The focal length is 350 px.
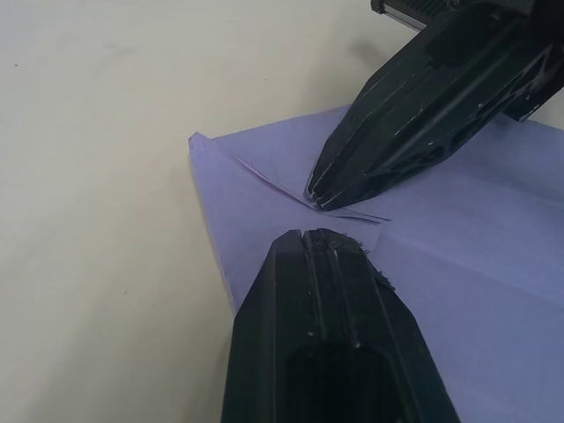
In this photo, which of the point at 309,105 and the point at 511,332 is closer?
the point at 511,332

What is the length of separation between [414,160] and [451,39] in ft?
0.115

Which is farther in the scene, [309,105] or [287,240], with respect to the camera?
[309,105]

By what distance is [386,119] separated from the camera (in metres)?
0.097

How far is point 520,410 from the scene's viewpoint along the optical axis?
0.077 m

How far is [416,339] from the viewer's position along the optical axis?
5.9cm

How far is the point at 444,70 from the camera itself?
0.093 meters

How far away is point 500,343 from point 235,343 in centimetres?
6.8

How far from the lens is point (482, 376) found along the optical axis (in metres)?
0.082

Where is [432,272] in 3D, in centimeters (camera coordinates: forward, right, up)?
(9.8, 4.3, -1.8)

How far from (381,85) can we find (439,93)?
1.6 centimetres

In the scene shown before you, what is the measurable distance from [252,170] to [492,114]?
0.070 metres

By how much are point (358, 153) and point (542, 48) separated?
5.2cm

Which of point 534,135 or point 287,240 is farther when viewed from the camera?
point 534,135

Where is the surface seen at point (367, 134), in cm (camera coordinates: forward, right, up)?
(9.9, 2.4, 2.2)

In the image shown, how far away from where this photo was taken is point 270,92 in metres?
0.138

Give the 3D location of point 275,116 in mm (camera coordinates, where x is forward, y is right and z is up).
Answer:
(129, -3, 35)

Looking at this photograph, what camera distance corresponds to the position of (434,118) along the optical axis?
93mm

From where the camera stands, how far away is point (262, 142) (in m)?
0.119

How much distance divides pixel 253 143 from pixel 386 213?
0.164ft

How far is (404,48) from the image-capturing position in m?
0.101
